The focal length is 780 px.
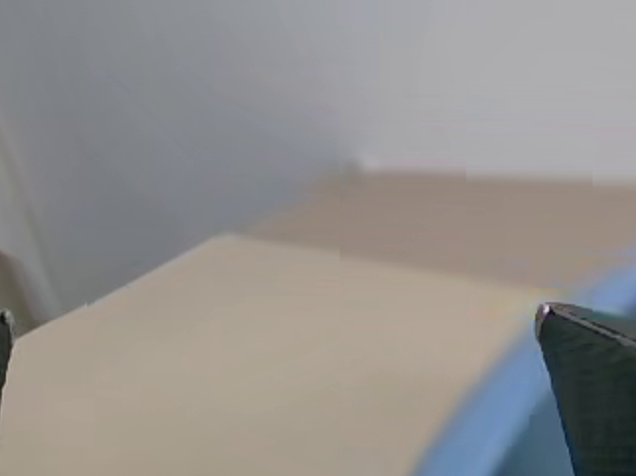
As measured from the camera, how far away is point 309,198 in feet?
2.729

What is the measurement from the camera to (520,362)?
108 millimetres

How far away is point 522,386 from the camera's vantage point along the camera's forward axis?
10.5 centimetres

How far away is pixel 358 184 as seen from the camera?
834mm

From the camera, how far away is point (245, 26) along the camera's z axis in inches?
34.29

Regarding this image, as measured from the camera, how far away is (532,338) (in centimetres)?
11.3

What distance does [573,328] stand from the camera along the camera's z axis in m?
0.098
